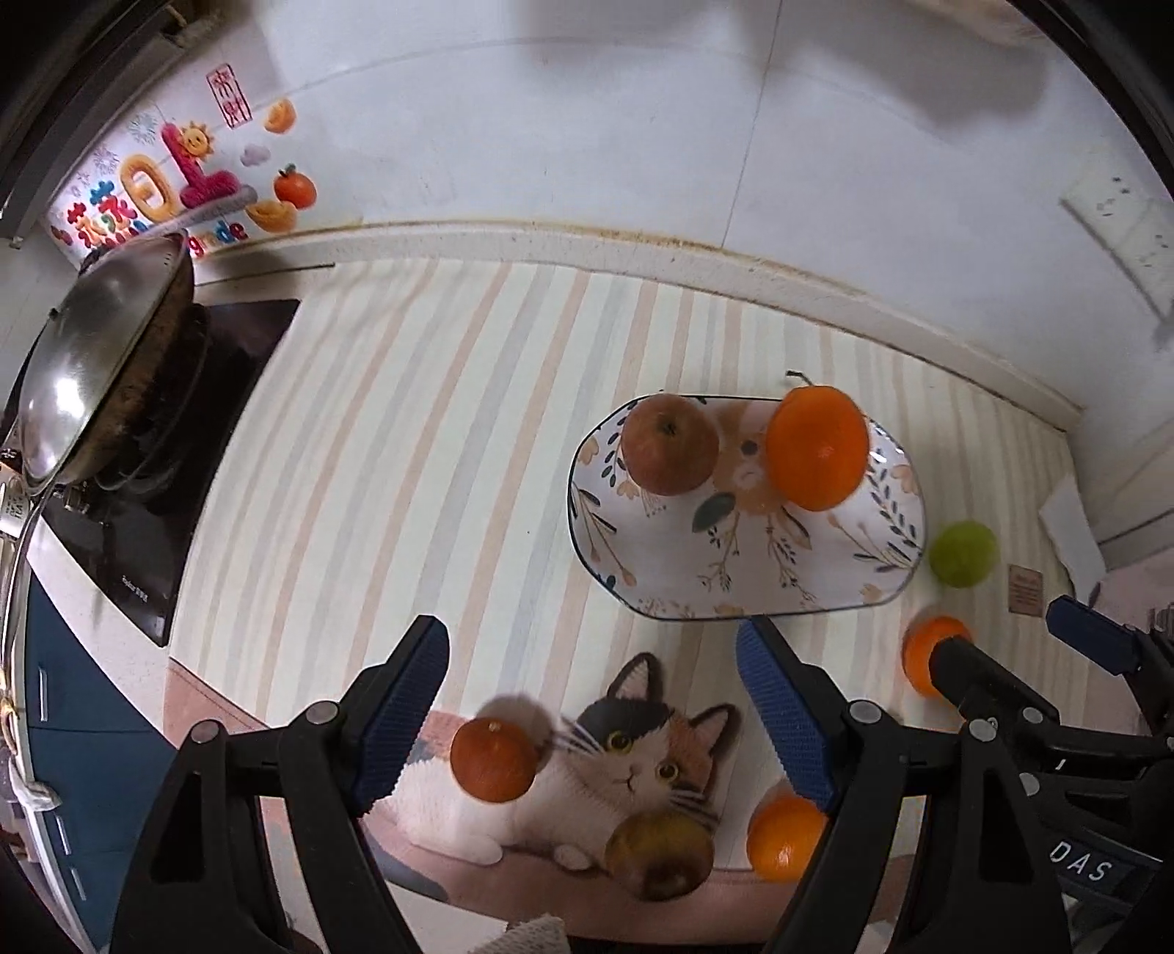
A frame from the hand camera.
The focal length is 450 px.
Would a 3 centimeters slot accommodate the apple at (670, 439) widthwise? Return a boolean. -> false
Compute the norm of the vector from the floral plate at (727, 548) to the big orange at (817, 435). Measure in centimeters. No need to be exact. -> 10
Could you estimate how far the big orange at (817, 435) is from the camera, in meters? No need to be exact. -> 0.25
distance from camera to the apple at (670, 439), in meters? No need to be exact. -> 0.26
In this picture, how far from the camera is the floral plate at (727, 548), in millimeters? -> 301
